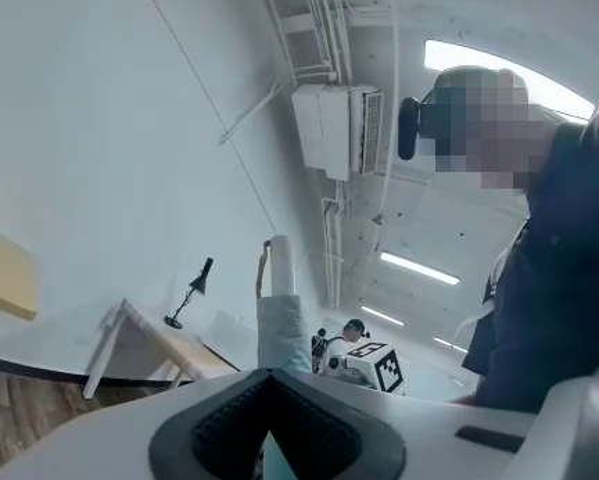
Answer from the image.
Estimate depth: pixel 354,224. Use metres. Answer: Approximately 4.59 meters.
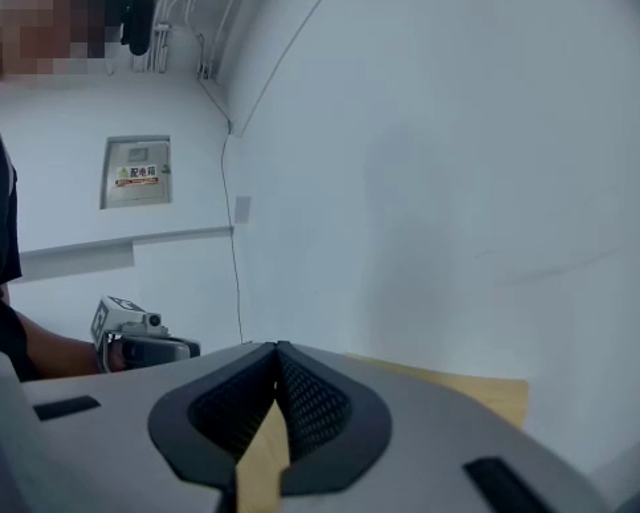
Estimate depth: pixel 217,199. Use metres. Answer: Approximately 1.22 meters.
